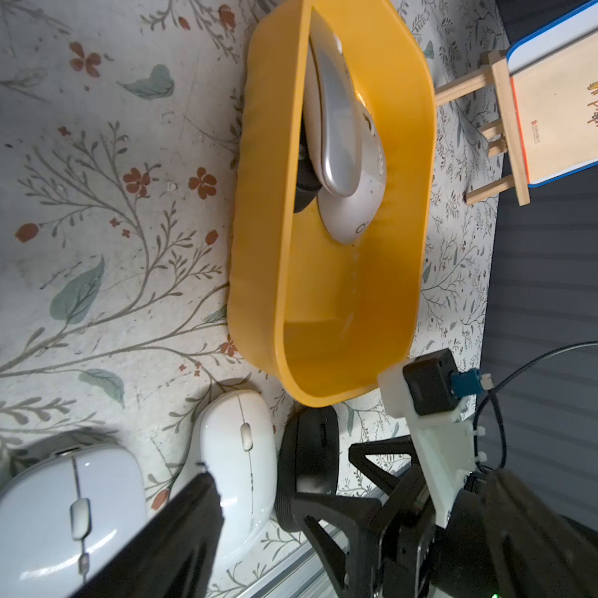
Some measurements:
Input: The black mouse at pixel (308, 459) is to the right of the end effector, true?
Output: Nope.
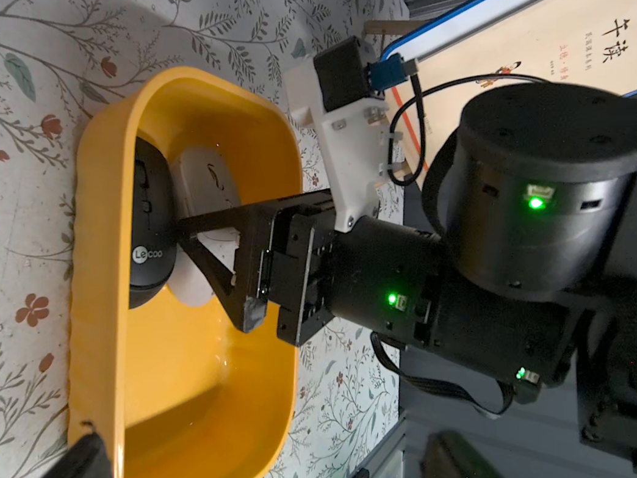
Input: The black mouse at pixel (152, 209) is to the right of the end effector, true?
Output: Nope.
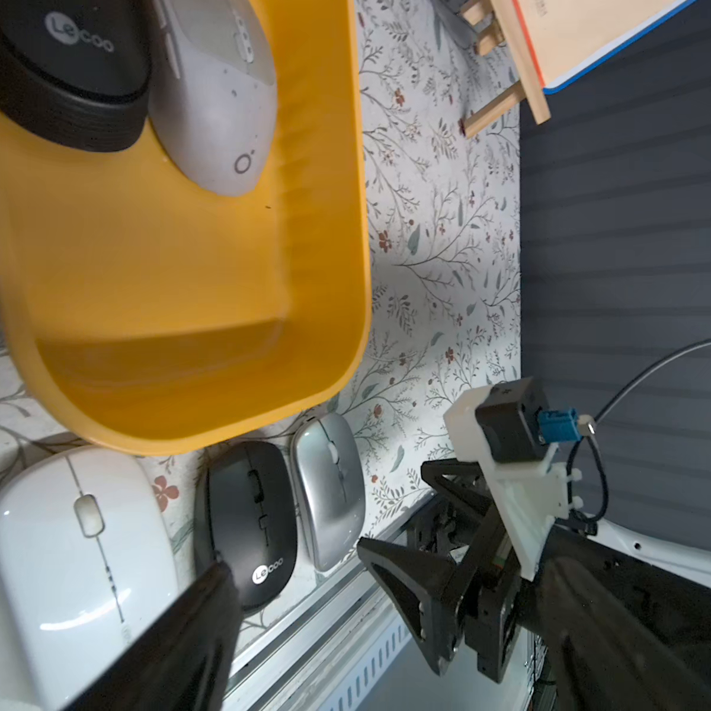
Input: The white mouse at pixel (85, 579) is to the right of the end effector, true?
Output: Nope.
